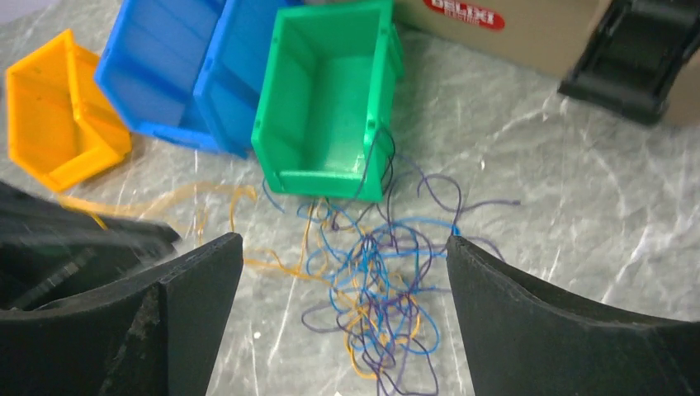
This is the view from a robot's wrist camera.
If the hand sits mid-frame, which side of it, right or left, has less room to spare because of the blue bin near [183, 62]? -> left
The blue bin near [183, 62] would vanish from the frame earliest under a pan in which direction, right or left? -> right
